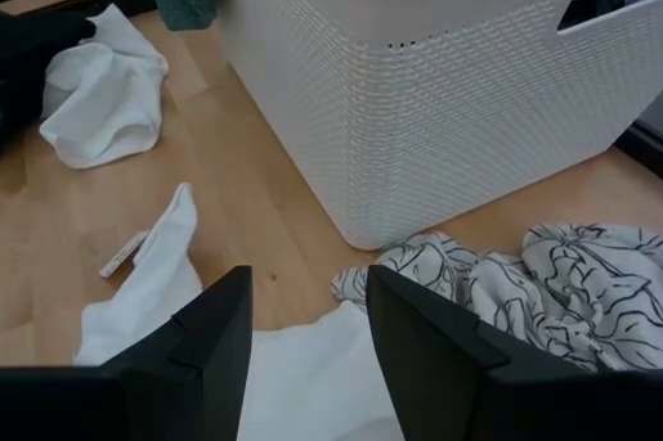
> Could you work out the full three-part move from my fingertips to the cloth seen at (104, 75) in millimeters?
left: 194 mm, then up: 36 mm, then forward: 380 mm
> Next target the white garment there seen at (316, 397): what gripper-frame move gets the fingertips there in millimeters?
right: 15 mm, then down: 134 mm, then forward: 97 mm
